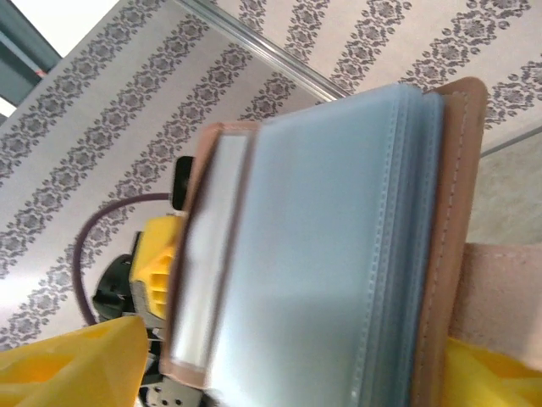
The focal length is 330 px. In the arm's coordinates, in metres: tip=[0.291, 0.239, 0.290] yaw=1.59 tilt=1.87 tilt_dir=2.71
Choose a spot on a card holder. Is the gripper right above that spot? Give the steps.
Card holder: pixel (300, 279)
Spot straight below the gripper: (273, 333)
Error right in the picture ~ 0.017 m
Error up in the picture ~ -0.004 m
Picture right, in the arm's axes = (cos(yaw), sin(yaw)) = (cos(1.59), sin(1.59)) = (-0.019, 1.000)
Picture up, in the arm's axes = (-sin(yaw), cos(yaw)) = (-1.000, -0.019)
Move = error right * picture right + error up * picture up = 0.017 * (-0.019, 1.000) + (-0.004) * (-1.000, -0.019) = (0.004, 0.017) m
Target = tip + move = (0.291, 0.239) + (0.004, 0.017) = (0.295, 0.256) m
Length of the move = sqrt(0.004**2 + 0.017**2) = 0.017 m
Lined up (within 0.02 m)? 0.017 < 0.02, so yes
